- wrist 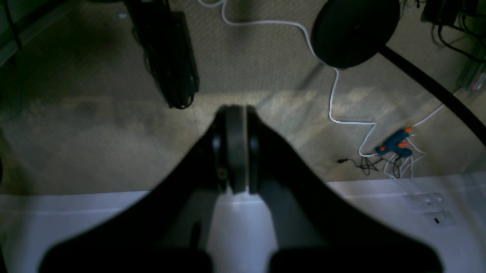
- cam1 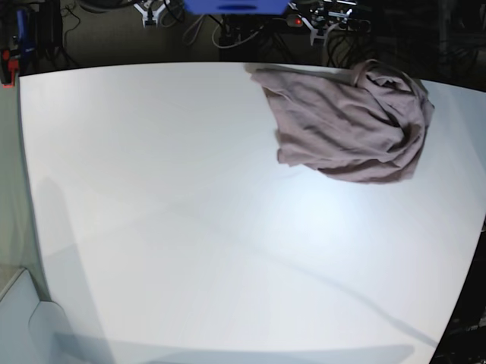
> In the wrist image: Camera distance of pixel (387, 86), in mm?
roughly 407 mm
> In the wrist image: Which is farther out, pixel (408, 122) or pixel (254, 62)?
pixel (408, 122)
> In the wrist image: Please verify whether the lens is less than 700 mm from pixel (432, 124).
yes
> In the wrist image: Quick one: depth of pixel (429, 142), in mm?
roughly 542 mm
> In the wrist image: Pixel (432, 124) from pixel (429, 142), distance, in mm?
roughly 75 mm
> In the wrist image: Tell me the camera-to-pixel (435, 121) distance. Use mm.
roughly 489 mm
